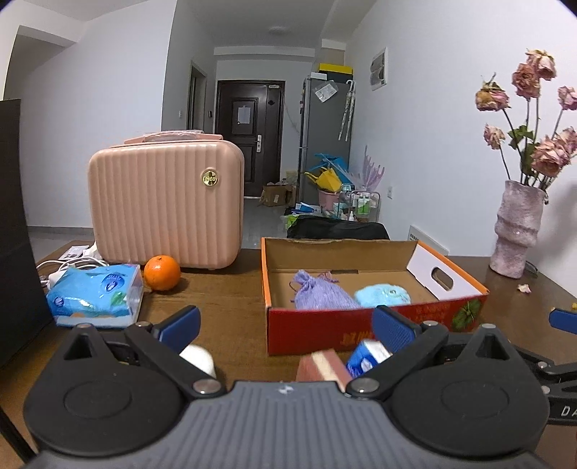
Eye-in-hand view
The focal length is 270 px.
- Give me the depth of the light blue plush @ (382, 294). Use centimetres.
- Approximately 37 cm.
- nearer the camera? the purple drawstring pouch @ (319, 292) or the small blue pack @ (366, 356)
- The small blue pack.
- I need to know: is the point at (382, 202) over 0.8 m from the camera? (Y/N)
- Y.
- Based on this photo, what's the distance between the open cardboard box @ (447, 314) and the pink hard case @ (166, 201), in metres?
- Approximately 0.47 m.
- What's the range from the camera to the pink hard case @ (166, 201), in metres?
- Approximately 0.43 m.
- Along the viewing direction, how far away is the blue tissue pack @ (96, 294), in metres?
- Approximately 0.29 m.
